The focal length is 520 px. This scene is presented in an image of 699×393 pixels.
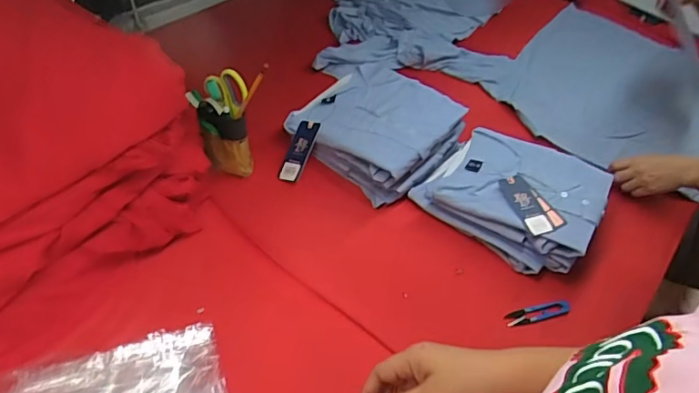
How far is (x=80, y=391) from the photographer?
64.9 centimetres

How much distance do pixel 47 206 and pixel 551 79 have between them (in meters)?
1.105

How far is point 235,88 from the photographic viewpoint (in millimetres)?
841

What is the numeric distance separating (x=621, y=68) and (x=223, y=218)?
1.079 metres

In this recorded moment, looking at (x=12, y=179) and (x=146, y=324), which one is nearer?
(x=12, y=179)

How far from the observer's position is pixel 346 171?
3.080ft

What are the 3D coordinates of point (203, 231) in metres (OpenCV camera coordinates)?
(-0.236, 0.057, 0.843)

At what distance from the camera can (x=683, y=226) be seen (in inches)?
39.26

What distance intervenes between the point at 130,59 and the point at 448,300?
1.842 feet

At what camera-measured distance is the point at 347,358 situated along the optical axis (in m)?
0.711

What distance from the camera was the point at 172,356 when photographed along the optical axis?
2.236 ft

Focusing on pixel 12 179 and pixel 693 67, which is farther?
pixel 693 67

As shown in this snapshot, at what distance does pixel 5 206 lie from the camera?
0.627 meters

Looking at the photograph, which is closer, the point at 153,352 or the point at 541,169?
the point at 153,352

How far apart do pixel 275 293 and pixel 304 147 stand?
29.6 centimetres

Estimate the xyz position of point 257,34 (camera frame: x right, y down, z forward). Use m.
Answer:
(-0.252, -0.443, 1.424)

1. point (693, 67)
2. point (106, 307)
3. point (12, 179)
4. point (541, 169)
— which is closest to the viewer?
point (12, 179)

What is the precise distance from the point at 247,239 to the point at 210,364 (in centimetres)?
22.5

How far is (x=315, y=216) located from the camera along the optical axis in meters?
0.898

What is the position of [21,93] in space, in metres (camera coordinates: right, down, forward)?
(-0.403, -0.127, 0.642)

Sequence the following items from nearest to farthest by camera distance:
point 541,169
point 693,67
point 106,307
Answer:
point 106,307 < point 541,169 < point 693,67

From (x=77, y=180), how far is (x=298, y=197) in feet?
1.199

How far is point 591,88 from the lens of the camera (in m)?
1.247
